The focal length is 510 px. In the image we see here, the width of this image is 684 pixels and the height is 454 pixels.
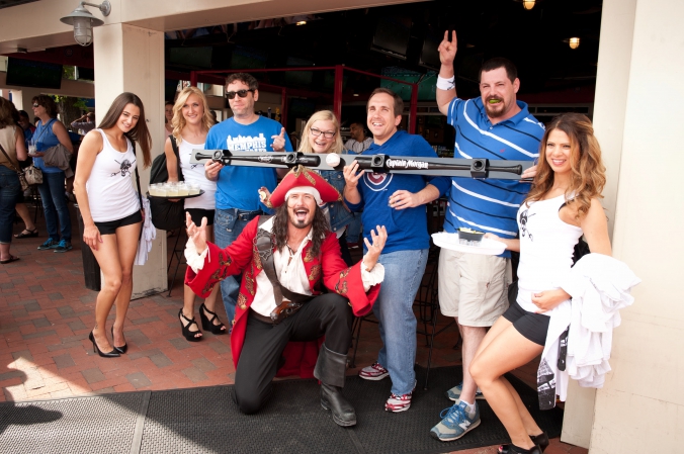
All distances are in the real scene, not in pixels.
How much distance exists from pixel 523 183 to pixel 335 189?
1159 millimetres

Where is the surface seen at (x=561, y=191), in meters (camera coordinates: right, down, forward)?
(1.05, -0.17, 2.47)

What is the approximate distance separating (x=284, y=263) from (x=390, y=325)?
773 millimetres

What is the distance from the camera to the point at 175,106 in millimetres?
4297

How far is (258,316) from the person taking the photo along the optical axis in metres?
3.44

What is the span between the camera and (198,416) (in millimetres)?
3191

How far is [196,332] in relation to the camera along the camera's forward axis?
14.2ft

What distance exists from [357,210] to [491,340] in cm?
126

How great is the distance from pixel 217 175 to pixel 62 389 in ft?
5.91

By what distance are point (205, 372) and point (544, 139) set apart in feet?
9.20

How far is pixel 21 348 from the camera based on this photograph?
13.4 feet

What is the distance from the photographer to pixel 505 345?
254 cm

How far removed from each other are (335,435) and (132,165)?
2.49 m

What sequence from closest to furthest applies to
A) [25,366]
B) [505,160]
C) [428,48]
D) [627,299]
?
[627,299] < [505,160] < [25,366] < [428,48]

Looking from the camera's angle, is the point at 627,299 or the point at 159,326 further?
the point at 159,326

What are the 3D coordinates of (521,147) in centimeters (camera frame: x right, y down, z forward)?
(100, -45, 287)

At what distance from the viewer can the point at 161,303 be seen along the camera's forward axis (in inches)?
203

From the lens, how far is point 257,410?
10.6ft

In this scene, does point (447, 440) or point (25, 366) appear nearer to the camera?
point (447, 440)

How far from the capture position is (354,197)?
3.26 meters

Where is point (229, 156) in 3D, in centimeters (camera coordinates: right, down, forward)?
(-72, -45, 327)

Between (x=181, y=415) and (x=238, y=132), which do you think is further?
(x=238, y=132)

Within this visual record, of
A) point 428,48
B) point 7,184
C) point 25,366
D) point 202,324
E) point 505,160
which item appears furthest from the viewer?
point 428,48
